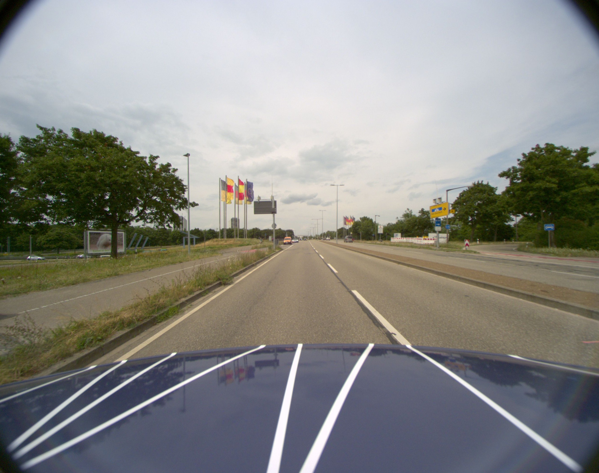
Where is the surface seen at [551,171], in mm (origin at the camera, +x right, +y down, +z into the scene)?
(25323, -6805, 21201)

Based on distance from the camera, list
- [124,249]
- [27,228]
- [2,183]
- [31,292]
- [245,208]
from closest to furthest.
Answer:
[31,292]
[2,183]
[27,228]
[124,249]
[245,208]

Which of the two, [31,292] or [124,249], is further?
[124,249]

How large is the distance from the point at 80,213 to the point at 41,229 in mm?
11037

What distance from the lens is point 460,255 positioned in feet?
56.3

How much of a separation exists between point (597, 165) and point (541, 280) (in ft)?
87.5

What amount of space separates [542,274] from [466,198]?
1984 inches

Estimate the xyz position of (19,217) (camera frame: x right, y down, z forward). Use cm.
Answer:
(-2631, -195, 1971)

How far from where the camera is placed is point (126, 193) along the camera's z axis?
1939 centimetres

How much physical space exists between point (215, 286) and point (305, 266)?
5836mm

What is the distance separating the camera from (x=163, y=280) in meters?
7.97

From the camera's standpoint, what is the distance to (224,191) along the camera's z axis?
209ft

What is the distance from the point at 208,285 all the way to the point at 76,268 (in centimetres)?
1056

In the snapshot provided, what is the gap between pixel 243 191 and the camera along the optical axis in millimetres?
61961

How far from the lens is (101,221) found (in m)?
21.4

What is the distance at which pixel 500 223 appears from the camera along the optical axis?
2396 inches

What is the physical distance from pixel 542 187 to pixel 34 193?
4723 centimetres

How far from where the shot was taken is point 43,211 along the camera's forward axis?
20.7 meters

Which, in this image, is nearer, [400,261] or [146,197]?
[400,261]

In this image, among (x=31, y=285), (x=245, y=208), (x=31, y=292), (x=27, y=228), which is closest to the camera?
(x=31, y=292)

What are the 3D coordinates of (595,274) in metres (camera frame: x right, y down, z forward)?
(12.18, 1.46, 8.68)

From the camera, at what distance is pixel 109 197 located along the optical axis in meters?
22.0

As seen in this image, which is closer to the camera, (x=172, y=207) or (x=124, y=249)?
(x=172, y=207)
